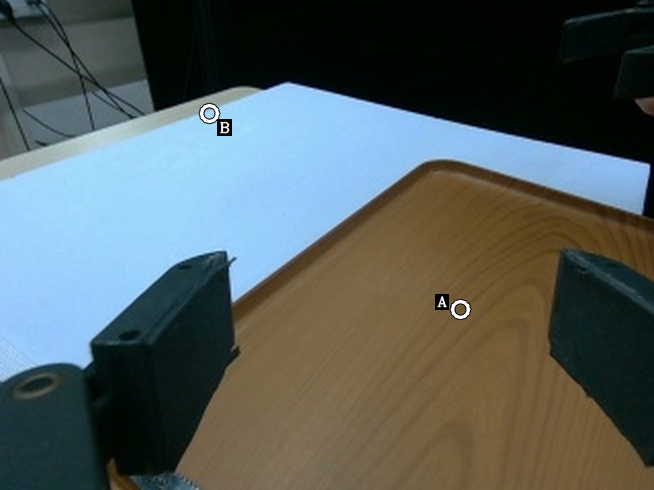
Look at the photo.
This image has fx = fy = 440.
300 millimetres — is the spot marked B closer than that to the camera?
nope
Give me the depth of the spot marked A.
277 millimetres
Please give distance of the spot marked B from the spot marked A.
433 millimetres
